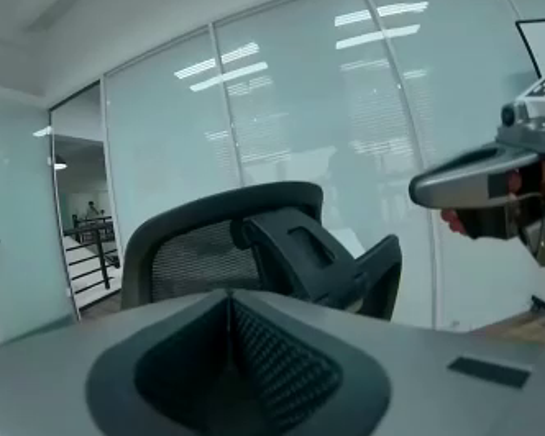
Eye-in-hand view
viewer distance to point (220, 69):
1.42m
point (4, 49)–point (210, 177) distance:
2.40m
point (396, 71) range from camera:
1.25m
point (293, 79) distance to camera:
1.36m
